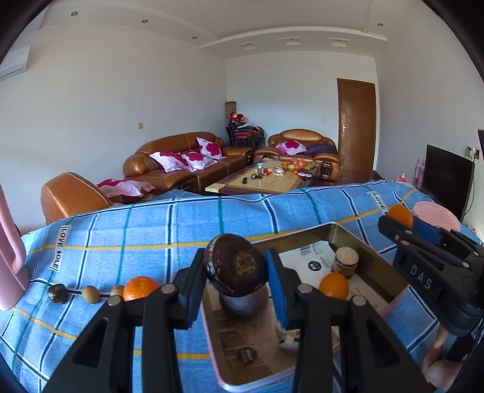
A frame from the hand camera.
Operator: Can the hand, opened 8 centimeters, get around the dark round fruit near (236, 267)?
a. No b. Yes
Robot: b
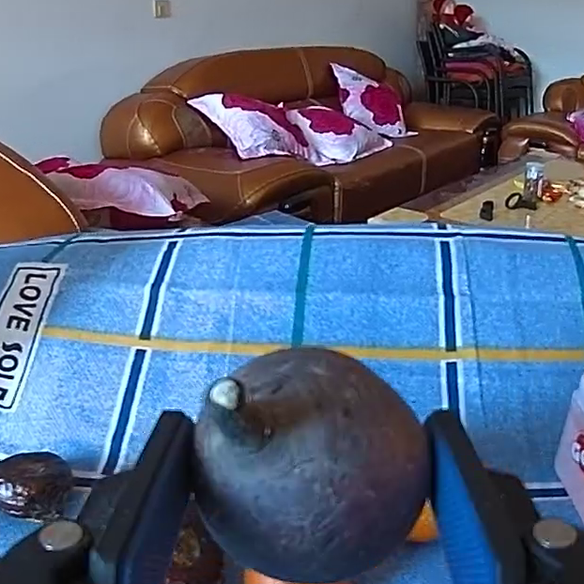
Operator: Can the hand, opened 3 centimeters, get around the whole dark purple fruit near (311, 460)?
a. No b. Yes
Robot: a
